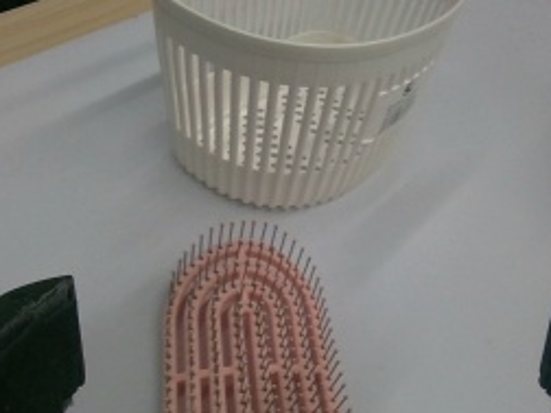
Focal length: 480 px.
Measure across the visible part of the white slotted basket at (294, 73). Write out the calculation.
True span ≈ 12.1 cm
Edges: (167, 103), (412, 103)
Span in pixels = 412 - 167 = 245 px
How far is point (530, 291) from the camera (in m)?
0.256
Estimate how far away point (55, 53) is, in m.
0.324
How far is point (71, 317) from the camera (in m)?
0.085
